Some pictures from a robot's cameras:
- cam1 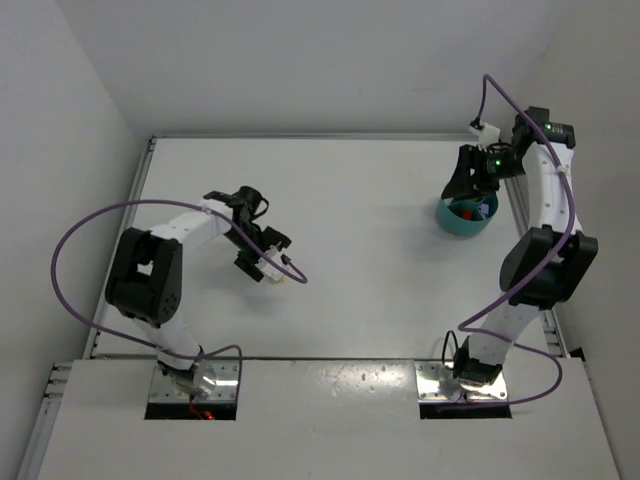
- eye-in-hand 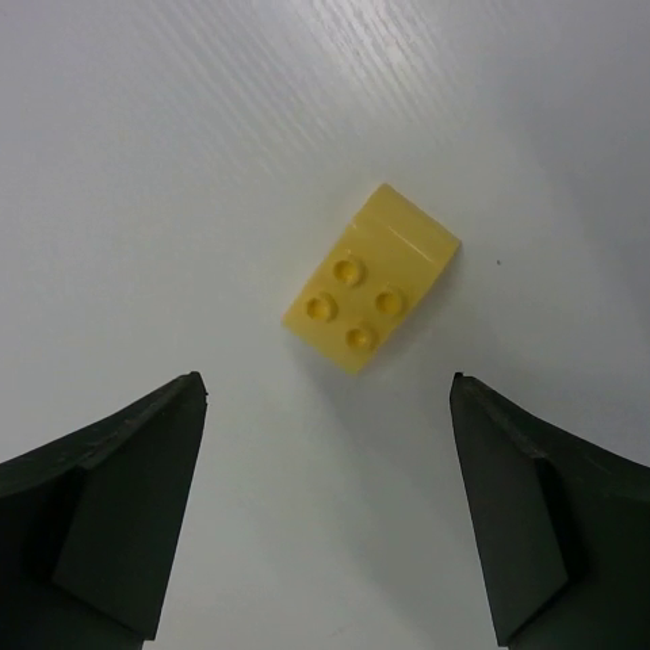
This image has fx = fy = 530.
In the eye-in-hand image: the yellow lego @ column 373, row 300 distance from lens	6.5 inches
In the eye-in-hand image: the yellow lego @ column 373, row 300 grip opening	1.2 inches
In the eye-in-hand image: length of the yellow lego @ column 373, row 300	2.2 inches
